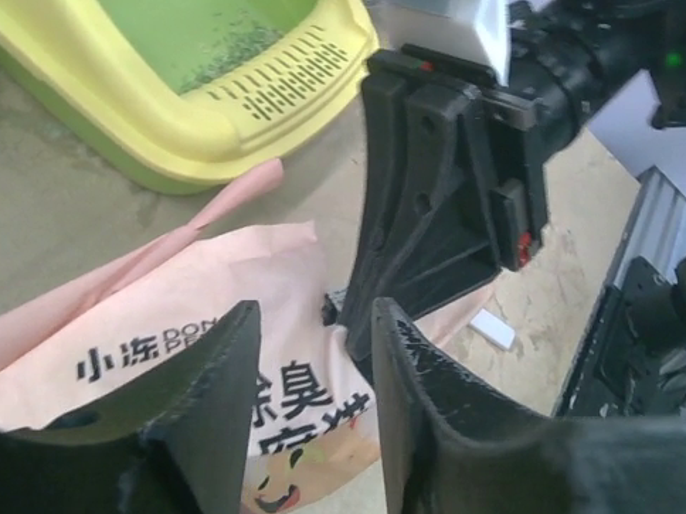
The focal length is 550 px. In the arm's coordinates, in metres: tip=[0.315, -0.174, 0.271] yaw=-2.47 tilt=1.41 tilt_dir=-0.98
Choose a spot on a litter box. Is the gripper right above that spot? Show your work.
Litter box: at (148, 0)
Spot straight below the gripper: (150, 454)
Offset right in the image ≈ -0.074 m
Offset up in the image ≈ 0.373 m
Image right, in the arm's axes = (cos(yaw), sin(yaw)) = (cos(-2.47), sin(-2.47)) = (-0.783, -0.622)
Image up, in the arm's axes = (-sin(yaw), cos(yaw)) = (0.622, -0.783)
Move = offset right × image right + offset up × image up = -0.074 × (-0.783, -0.622) + 0.373 × (0.622, -0.783) = (0.290, -0.246) m
Target = tip + move = (0.315, -0.174) + (0.290, -0.246) = (0.605, -0.420) m
Length of the move = √(0.290² + (-0.246)²) = 0.380 m
Lined up (within 0.02 m)? 0.380 ≥ 0.02, so no
